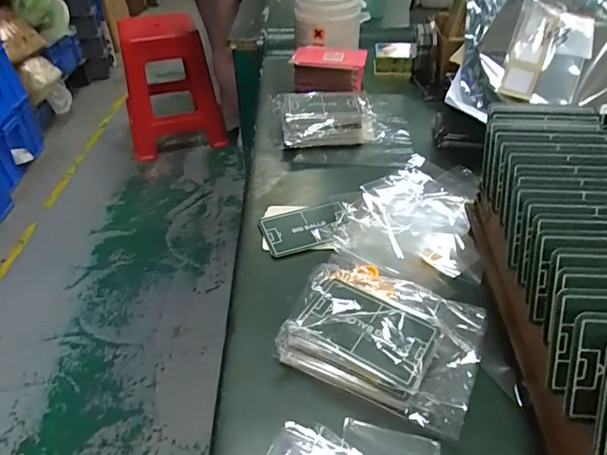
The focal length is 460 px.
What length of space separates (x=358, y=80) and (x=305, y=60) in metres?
0.07

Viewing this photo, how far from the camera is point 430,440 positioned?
271mm

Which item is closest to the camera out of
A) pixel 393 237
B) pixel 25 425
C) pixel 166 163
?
pixel 393 237

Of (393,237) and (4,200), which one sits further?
(4,200)

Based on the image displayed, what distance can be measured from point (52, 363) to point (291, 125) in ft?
3.39

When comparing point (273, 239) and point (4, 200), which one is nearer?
point (273, 239)

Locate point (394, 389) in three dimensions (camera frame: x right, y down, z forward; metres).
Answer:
(0.057, 0.102, 0.286)

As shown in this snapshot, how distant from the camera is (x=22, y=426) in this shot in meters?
1.04

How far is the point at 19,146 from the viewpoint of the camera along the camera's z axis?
6.057 feet

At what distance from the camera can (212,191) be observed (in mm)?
1780

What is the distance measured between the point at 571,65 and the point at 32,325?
4.514ft

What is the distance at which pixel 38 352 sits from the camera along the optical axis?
1207 mm

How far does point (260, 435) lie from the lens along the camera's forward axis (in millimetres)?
278

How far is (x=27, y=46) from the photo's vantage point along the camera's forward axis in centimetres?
193.5

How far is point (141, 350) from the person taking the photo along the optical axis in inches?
46.92

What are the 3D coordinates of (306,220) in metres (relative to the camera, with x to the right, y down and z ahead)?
(0.003, -0.006, 0.425)

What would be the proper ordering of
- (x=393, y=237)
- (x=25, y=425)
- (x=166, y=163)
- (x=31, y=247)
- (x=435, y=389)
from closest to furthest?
(x=435, y=389), (x=393, y=237), (x=25, y=425), (x=31, y=247), (x=166, y=163)

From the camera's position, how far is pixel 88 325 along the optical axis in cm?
127.1

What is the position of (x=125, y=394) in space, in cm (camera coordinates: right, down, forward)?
(-43.0, 40.2, 109.9)

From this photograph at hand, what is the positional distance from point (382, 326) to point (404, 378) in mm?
36

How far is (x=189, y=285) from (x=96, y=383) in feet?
1.25

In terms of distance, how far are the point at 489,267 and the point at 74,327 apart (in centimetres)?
121.7

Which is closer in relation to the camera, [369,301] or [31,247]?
[369,301]
